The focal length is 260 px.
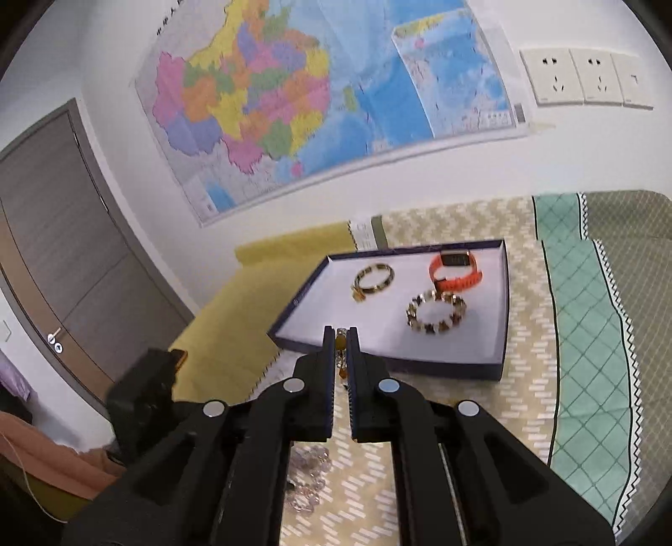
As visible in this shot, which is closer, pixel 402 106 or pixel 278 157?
pixel 402 106

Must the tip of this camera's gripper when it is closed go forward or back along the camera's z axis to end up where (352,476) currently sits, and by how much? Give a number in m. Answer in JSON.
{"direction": "forward", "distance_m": 0.045}

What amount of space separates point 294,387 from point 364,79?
1.379 feet

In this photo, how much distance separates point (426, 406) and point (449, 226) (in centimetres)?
38.5

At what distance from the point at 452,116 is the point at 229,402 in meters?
0.524

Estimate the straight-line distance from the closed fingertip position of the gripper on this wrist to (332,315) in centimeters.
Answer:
24.4

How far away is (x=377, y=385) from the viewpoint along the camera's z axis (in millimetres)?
77

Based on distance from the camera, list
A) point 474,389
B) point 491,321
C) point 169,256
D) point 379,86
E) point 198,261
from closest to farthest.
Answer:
point 474,389 < point 491,321 < point 379,86 < point 198,261 < point 169,256

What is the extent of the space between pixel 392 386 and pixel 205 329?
53.6cm

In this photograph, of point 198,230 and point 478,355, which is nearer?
point 478,355

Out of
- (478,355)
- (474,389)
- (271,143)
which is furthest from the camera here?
(271,143)

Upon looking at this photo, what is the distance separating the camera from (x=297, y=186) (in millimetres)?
527

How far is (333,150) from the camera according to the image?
43.5 cm

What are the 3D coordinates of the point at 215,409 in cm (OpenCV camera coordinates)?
(-3.6, 4.1, 6.2)

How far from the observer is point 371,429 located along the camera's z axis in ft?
0.210

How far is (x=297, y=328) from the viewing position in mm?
372

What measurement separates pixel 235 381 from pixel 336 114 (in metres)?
0.458

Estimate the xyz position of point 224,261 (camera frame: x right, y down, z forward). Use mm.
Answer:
(-425, -34, 896)

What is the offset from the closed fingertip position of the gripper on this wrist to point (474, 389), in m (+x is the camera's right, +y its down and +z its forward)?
(0.123, 0.072, 0.065)

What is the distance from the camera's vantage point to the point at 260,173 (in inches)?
21.50

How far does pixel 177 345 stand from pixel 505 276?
0.639 meters

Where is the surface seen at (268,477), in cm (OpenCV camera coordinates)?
(-1.5, 4.4, 4.0)

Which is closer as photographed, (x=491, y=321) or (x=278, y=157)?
(x=491, y=321)

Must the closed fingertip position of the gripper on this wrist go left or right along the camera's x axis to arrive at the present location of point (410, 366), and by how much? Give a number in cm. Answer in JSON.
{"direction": "right", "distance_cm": 6.8}

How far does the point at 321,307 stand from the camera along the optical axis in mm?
398

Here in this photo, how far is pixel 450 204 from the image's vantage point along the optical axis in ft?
1.304

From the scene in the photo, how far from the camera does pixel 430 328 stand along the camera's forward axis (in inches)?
10.56
